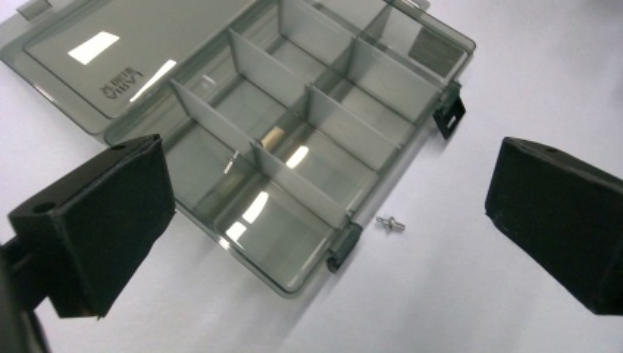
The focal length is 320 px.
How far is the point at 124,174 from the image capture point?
68 millimetres

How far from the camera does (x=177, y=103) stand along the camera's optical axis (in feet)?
0.718

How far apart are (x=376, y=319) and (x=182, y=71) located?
18.7cm

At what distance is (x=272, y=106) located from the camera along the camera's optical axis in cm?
22.6

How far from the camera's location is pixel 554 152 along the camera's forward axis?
0.075 metres

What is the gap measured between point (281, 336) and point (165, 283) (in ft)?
0.238

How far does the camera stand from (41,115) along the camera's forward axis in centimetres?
21.0

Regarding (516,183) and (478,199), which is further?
(478,199)

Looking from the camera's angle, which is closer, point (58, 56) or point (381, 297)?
point (381, 297)

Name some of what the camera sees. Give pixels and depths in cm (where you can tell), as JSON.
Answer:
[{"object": "short beige peg", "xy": [272, 137]}, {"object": "tiny screw", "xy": [390, 222], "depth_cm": 20.1}, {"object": "small metal pin", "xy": [231, 162]}]

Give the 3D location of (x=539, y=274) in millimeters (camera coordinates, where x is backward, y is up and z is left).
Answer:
(-202, -62, -146)

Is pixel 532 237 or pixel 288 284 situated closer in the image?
pixel 532 237

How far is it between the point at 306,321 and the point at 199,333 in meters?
0.059

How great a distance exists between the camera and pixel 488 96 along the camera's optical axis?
24.6cm

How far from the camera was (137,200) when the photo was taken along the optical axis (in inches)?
2.81

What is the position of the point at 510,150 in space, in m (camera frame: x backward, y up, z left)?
(-0.079, 0.006, -0.050)

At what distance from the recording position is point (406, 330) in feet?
0.602

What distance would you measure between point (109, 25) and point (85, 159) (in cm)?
10.6
